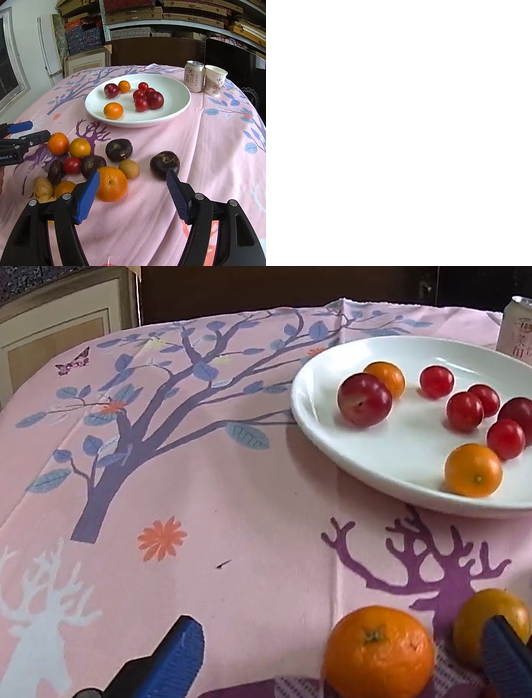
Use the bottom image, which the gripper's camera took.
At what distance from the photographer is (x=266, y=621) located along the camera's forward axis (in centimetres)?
18.1

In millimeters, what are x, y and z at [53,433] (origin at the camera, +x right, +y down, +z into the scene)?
(-220, -54, 350)

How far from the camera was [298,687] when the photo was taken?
15.5 centimetres

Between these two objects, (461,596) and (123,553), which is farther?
(123,553)

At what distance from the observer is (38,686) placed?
0.527ft

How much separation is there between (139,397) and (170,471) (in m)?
0.139

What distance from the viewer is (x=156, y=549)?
22.4cm

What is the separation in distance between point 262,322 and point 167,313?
0.700 m

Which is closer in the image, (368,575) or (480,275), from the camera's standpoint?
(368,575)

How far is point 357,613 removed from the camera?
145mm

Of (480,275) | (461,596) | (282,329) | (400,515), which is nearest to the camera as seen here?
(461,596)

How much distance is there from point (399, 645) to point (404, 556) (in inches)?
3.12

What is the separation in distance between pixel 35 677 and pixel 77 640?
0.035 metres

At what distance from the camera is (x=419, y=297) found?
39.58 inches

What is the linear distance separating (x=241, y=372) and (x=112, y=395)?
0.144m

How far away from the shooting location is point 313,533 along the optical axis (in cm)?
21.9

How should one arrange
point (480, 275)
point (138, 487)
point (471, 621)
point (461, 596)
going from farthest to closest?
1. point (480, 275)
2. point (138, 487)
3. point (461, 596)
4. point (471, 621)

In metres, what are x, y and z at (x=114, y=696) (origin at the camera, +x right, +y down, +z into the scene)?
(-0.037, 0.047, 0.073)

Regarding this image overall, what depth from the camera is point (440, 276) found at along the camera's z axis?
0.892 m

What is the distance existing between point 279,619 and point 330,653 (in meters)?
0.048

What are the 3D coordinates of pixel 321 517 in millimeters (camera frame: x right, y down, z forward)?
(33, 21, 228)

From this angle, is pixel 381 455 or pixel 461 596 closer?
pixel 461 596

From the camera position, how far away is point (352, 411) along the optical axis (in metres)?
0.272
